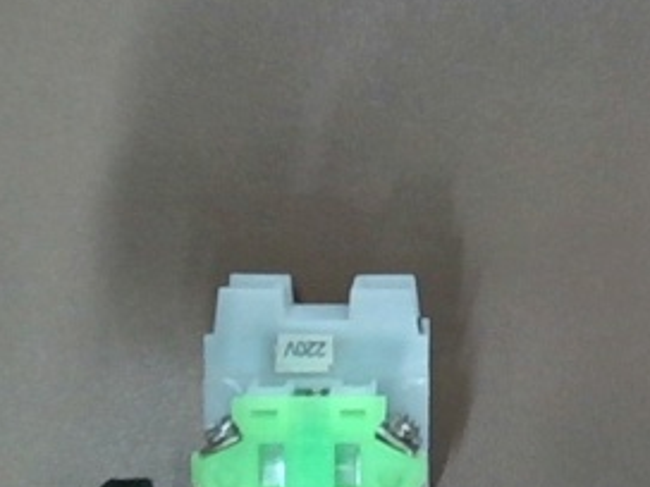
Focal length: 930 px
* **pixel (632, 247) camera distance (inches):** 6.5
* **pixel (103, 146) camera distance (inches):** 6.8
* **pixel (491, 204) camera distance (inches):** 6.6
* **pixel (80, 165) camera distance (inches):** 6.8
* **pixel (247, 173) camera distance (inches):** 6.7
